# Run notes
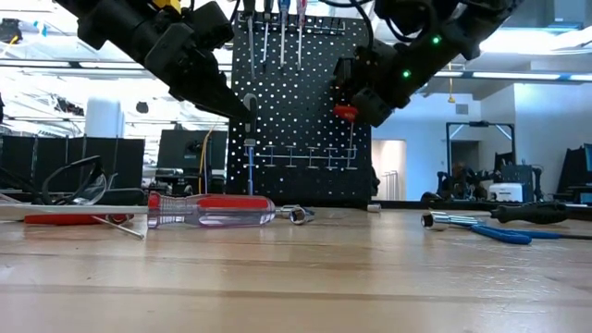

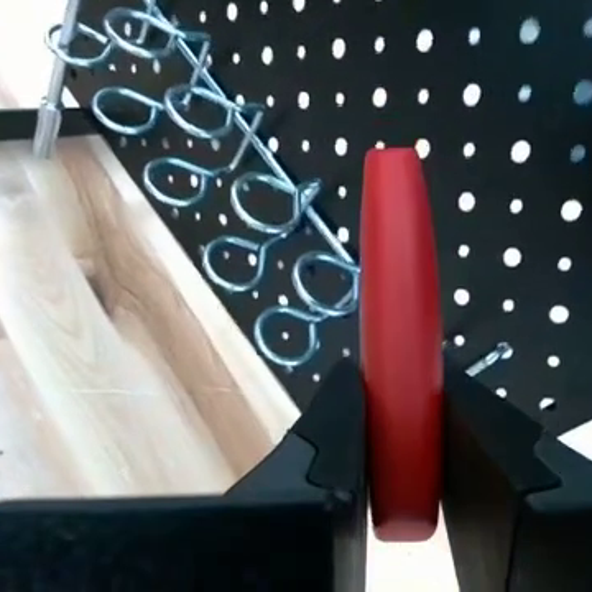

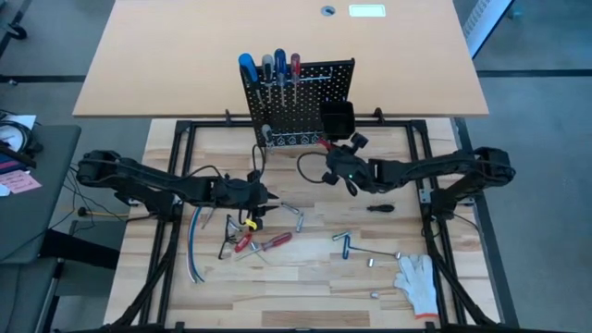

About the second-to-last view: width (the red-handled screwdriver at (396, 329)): 0.5 inches
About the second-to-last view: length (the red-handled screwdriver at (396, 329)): 2.8 inches
